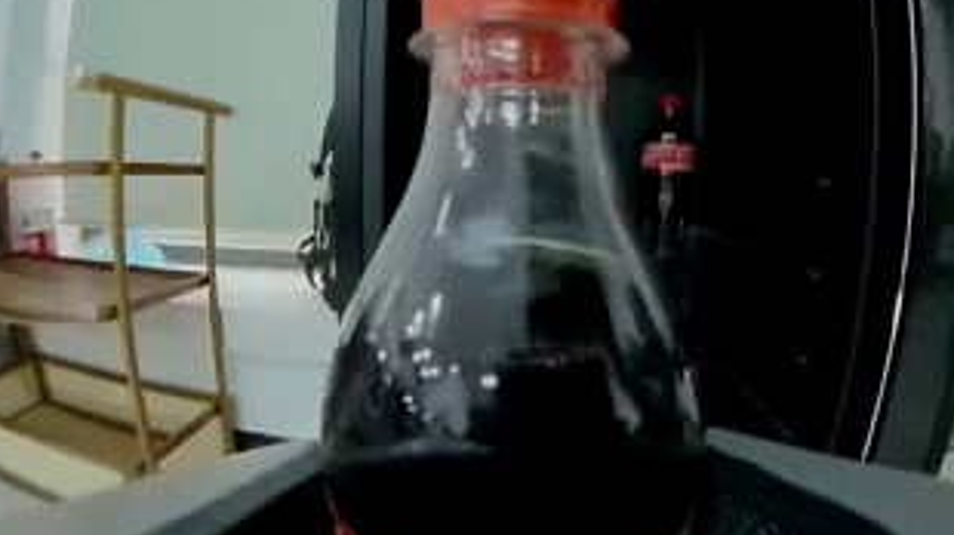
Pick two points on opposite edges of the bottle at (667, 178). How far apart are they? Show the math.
True size ≈ 20.0 cm
Endpoints: (667, 93), (667, 259)
Size in the image = 259 - 93 = 166 px
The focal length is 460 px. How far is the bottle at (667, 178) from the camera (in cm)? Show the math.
Distance = focal length * true size / size in the image = 460 * 20.0 / 166 = 55.4 cm
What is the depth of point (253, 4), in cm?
96.0
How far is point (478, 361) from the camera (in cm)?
8.1
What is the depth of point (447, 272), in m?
0.090
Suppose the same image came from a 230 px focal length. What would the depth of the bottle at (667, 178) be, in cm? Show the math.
Distance = focal length * true size / size in the image = 230 * 20.0 / 166 = 27.7 cm
